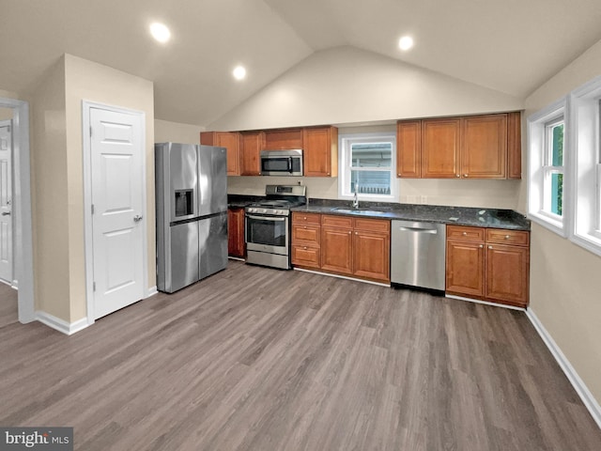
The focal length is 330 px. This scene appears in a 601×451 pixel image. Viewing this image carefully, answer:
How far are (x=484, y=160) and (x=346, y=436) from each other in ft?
11.2

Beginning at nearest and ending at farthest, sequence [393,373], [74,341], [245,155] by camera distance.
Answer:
[393,373]
[74,341]
[245,155]

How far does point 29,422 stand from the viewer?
1.98 metres

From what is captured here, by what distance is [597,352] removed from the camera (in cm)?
206

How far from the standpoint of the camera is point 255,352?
278 centimetres

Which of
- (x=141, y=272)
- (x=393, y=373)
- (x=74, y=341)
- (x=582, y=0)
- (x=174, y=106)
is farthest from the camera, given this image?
(x=174, y=106)

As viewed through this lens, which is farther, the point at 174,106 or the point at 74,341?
the point at 174,106

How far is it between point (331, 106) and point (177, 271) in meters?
3.02

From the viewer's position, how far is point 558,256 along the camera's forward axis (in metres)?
2.73

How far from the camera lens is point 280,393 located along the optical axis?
2.27 m

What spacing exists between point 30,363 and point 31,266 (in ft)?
3.81

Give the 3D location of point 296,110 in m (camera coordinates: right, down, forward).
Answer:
(-0.06, -1.70, 4.95)

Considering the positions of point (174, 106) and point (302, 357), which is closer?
point (302, 357)

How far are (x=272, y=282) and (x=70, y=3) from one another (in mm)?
3480

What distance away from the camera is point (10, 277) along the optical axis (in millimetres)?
4445

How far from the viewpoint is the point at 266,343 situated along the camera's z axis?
115 inches

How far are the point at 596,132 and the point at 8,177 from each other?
20.2ft

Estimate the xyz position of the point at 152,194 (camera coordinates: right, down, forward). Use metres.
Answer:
(-1.73, -0.36, 3.92)

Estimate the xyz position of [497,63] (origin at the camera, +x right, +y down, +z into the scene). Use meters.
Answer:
(1.82, -1.50, 3.09)

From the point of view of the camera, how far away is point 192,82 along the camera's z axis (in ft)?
14.1

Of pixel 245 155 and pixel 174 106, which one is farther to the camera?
pixel 245 155

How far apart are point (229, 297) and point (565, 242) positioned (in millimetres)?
3311

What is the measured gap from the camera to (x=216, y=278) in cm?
468
